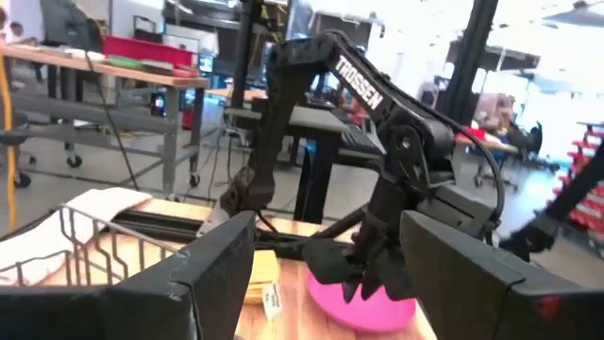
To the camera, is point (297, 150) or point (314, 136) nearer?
point (314, 136)

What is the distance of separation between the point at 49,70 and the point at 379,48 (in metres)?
4.15

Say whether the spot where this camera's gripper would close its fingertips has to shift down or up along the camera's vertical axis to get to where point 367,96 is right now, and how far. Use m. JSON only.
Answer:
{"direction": "up", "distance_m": 0.113}

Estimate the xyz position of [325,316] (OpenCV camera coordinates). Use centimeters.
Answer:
(3.3, 23.4, 49.5)

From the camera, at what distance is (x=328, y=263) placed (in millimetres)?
374

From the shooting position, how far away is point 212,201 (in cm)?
272.8

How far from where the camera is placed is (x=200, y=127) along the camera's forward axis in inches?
110.75

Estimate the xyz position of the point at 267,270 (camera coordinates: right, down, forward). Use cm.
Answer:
(-6.4, 16.9, 52.9)

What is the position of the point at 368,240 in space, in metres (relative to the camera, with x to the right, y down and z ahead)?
(0.081, 0.085, 0.387)

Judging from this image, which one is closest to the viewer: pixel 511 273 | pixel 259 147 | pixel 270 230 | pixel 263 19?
pixel 511 273

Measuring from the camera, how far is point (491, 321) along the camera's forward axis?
66mm

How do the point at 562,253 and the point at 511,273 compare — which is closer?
the point at 511,273

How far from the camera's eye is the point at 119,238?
0.60m

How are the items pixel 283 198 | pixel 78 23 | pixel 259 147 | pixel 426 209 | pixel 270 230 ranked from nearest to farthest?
pixel 426 209 → pixel 259 147 → pixel 270 230 → pixel 283 198 → pixel 78 23

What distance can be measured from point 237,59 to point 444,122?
2.994 ft

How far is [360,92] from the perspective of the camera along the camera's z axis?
0.39 metres

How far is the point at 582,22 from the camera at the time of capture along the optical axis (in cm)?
398.0

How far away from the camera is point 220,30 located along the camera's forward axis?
15.689ft

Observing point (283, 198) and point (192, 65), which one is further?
point (283, 198)

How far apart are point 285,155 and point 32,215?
8.188 ft

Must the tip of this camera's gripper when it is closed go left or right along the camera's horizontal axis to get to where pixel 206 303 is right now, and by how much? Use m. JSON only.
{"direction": "left", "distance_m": 0.031}

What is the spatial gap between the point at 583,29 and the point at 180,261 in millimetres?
5754

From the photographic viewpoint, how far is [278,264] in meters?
0.61

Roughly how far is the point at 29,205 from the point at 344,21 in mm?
4516

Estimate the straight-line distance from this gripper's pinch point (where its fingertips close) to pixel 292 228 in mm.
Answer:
664

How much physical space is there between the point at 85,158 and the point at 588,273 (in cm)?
473.9

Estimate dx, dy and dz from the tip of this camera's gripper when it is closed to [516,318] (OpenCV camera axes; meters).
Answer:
(0.031, 0.009, -0.051)
